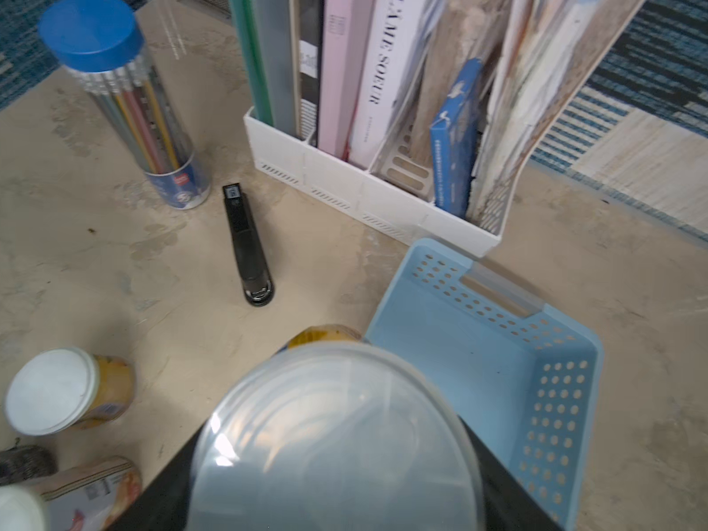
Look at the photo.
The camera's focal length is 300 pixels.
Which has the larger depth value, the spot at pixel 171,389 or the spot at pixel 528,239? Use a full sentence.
Of the spot at pixel 171,389 and the spot at pixel 528,239, the more remote from the camera is the spot at pixel 528,239.
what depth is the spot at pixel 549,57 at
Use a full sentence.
The camera sees the spot at pixel 549,57 at a depth of 0.252 m.
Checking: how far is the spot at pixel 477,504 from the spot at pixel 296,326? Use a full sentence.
Between the spot at pixel 477,504 and the spot at pixel 296,326, the distance is 0.312 m.
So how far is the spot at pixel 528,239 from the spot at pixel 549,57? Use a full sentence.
The distance of the spot at pixel 528,239 from the spot at pixel 549,57 is about 0.259 m.
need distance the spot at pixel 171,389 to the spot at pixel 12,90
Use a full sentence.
The direct distance between the spot at pixel 171,389 and the spot at pixel 12,90 works out to 0.560 m.
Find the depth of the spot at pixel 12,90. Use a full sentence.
The distance between the camera and the spot at pixel 12,90 comes out to 0.458 m.
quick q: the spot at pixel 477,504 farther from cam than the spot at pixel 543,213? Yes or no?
no
